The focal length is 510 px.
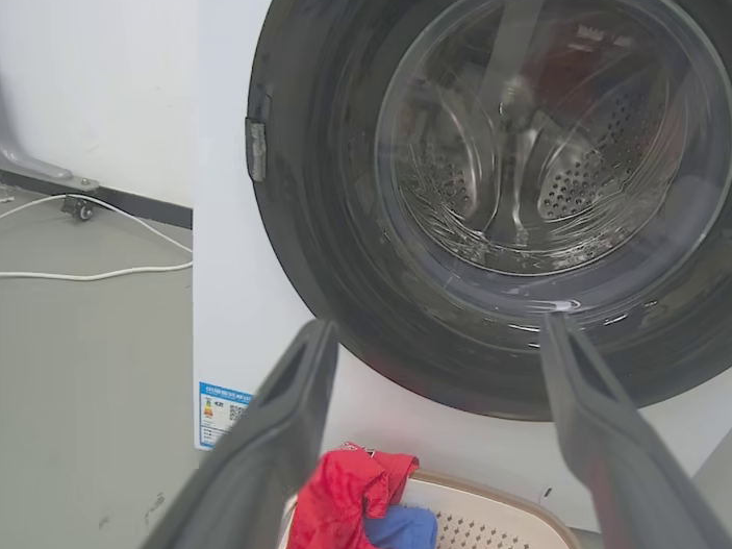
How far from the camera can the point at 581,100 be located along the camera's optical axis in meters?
0.420

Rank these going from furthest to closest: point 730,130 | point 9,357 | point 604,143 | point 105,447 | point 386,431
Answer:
point 9,357 → point 105,447 → point 386,431 → point 604,143 → point 730,130

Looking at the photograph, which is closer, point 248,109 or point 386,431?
point 248,109

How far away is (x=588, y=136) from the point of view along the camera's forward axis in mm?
437

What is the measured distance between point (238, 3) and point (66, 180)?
3.106 ft

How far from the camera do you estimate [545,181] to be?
46.9 cm

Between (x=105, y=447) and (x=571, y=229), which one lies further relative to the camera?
(x=105, y=447)

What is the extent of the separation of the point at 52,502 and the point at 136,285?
1.519ft

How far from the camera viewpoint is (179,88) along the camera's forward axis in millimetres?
1076

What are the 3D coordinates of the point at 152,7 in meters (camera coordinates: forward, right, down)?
(1.016, -0.384, -0.485)

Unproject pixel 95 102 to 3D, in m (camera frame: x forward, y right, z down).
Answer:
(1.138, -0.538, -0.345)

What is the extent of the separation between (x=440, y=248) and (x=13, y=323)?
74.3cm

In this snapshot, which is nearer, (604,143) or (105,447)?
(604,143)

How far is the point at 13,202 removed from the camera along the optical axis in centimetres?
121.5

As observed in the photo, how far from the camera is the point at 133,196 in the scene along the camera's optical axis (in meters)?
1.228

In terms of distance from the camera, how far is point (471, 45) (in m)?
0.413

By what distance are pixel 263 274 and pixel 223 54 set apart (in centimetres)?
19.9

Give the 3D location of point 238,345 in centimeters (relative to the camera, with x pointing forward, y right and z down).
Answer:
(58.2, -13.5, 7.8)

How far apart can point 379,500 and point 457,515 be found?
0.106 metres

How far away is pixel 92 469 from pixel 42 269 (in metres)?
0.497

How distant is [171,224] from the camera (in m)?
1.238

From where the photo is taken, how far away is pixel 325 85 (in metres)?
0.409

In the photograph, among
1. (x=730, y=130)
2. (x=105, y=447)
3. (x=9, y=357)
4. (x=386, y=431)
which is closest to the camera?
(x=730, y=130)
